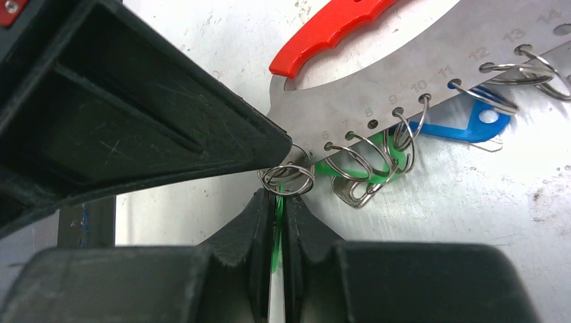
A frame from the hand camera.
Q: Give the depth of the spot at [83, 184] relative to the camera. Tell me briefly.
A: The camera is 95 mm from the spot at [83, 184].
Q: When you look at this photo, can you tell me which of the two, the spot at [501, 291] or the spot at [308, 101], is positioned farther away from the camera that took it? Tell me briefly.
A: It's the spot at [308, 101].
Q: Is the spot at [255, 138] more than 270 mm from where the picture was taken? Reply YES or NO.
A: NO
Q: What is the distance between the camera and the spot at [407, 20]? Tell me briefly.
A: It's 134 mm away.
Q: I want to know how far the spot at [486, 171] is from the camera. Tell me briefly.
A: The camera is 107 mm from the spot at [486, 171].
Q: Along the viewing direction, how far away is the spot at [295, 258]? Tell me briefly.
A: Approximately 80 mm.
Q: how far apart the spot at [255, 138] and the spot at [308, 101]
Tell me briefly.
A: roughly 53 mm
